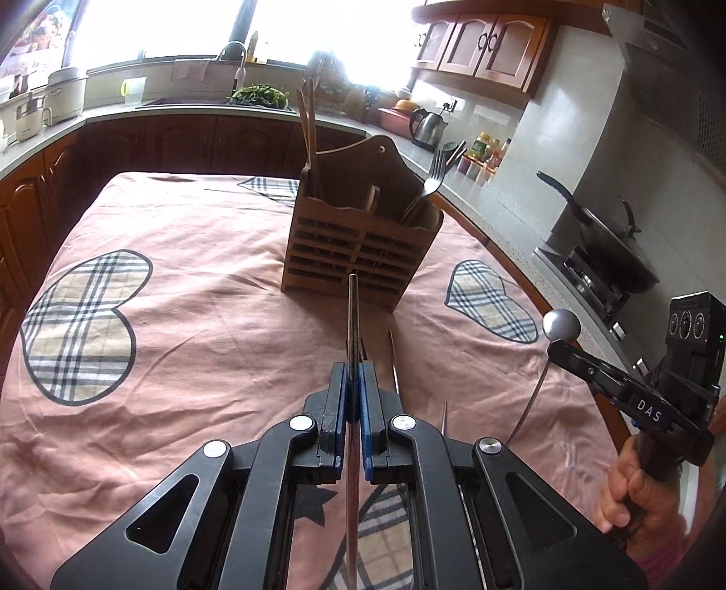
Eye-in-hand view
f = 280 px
Q1. Tell me how far into the scene the kettle at (429, 127) sits, measured from the camera. Reply in plain English.
A1. It's about 1.287 metres away.

Q2. From where this photo was taken, how far away is the pink tablecloth at (204, 318)? Reply in plain English.
A2. Its depth is about 0.248 metres.

Q3. distance from camera to the wooden utensil holder at (363, 254)? Reply in plain English.
A3. It's about 0.290 metres away.

Q4. Camera distance of the surface at (149, 174)? Reply in plain English.
A4. 0.420 metres.

Q5. Give me the depth of the spoon bowl at (561, 323). Reply in plain English.
A5. About 0.171 metres.

